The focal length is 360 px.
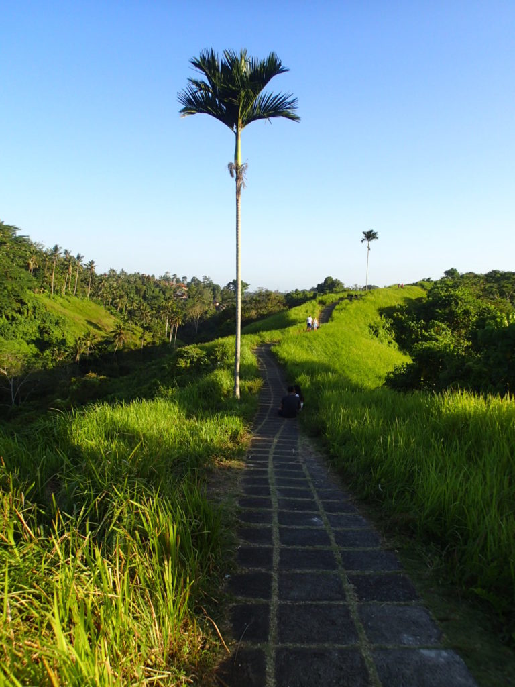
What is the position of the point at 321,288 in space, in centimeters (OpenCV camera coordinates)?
(1377, -1175, 7725)

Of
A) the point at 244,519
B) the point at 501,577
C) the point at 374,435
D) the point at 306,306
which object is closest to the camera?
the point at 501,577

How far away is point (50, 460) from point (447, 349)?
8417 millimetres

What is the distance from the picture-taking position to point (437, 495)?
2814mm

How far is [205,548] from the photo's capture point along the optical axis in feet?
7.83

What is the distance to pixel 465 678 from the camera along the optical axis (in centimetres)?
162

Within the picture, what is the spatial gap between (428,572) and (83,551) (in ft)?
7.00

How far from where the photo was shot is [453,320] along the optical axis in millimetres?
23312

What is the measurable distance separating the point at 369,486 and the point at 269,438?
323 cm

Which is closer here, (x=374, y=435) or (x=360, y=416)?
(x=374, y=435)

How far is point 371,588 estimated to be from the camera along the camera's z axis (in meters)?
2.24

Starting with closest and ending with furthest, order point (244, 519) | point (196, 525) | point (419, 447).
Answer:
point (196, 525)
point (244, 519)
point (419, 447)

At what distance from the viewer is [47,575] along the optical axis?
5.95 ft

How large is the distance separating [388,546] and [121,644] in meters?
2.00

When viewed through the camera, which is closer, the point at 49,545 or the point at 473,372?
the point at 49,545

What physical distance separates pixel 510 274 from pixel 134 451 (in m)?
58.6

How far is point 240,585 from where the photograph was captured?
2.27 meters

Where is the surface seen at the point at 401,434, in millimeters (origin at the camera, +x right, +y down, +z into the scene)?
(1702, 1075, 4250)

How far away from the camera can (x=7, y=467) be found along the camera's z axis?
320cm

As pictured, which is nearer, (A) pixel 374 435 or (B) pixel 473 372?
(A) pixel 374 435

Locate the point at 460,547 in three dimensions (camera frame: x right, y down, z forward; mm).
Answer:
(1360, 1369, 2408)

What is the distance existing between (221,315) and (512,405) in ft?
169

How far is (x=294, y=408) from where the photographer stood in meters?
8.58
